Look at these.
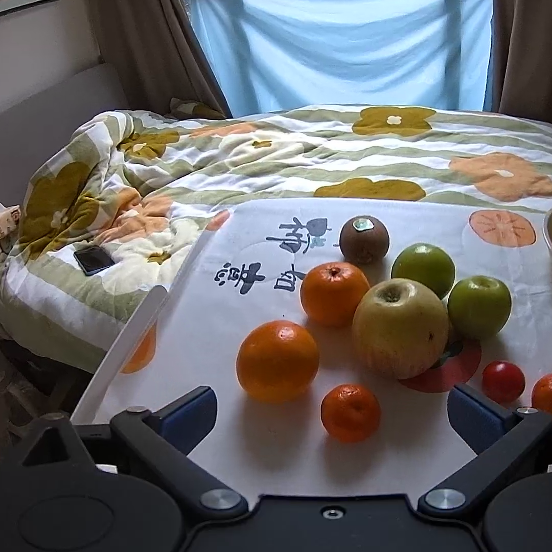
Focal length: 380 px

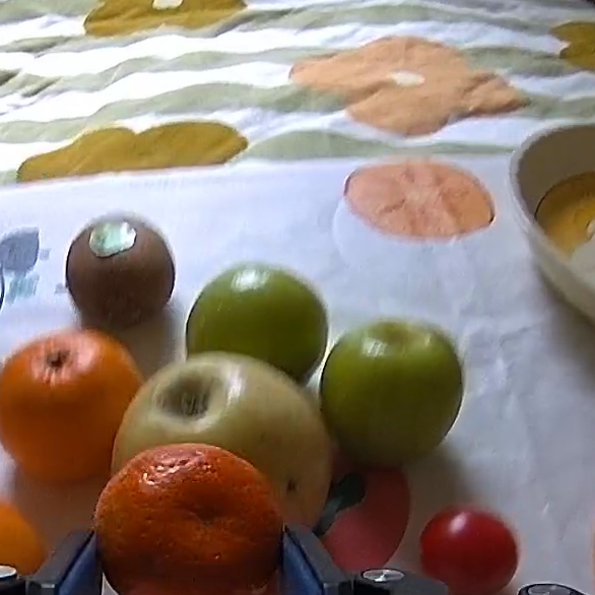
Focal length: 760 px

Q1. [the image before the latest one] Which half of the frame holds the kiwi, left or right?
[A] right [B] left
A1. A

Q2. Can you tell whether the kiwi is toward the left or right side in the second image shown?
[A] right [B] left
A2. B

